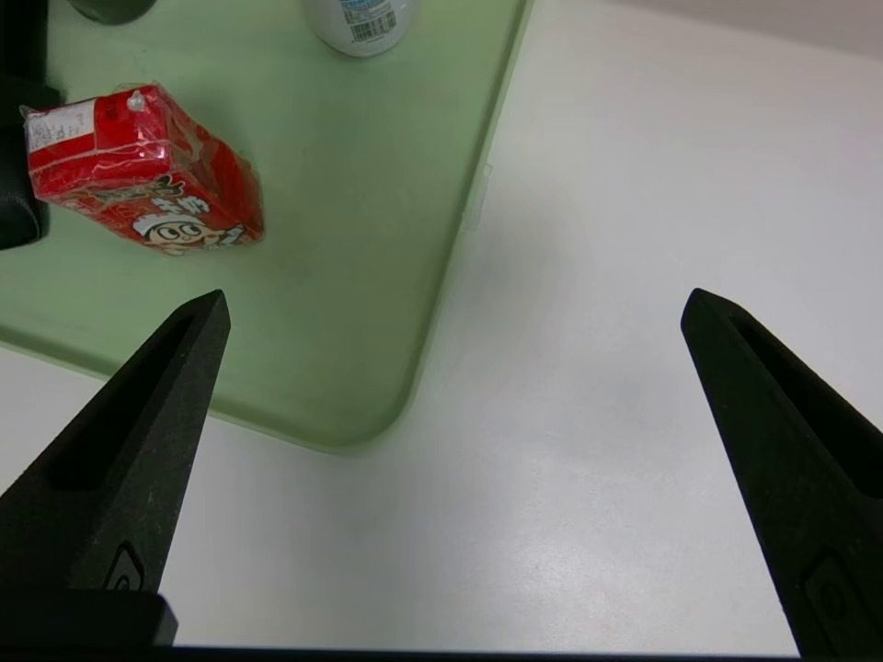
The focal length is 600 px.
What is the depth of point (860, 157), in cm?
25.1
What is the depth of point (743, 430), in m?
0.10
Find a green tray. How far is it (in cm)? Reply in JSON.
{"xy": [362, 131], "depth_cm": 26.9}
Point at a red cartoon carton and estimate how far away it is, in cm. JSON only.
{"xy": [129, 164], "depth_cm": 18.5}
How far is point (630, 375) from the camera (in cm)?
25.5
